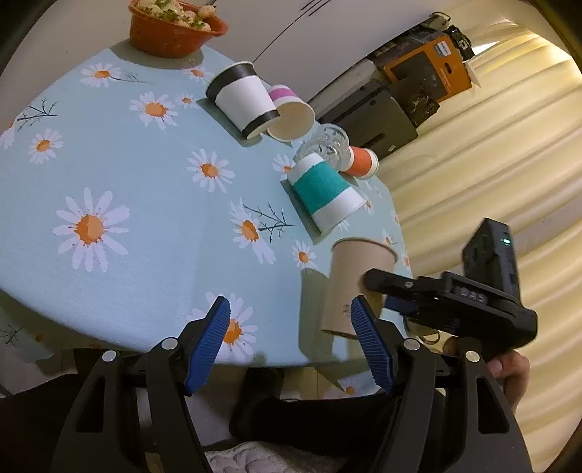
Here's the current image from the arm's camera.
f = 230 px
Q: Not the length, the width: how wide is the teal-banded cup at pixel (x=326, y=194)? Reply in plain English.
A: The width across the teal-banded cup at pixel (x=326, y=194) works out to 59 millimeters.
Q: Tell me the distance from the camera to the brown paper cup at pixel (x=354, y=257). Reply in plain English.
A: Seen from the camera, the brown paper cup at pixel (x=354, y=257) lies at a depth of 196 millimeters.
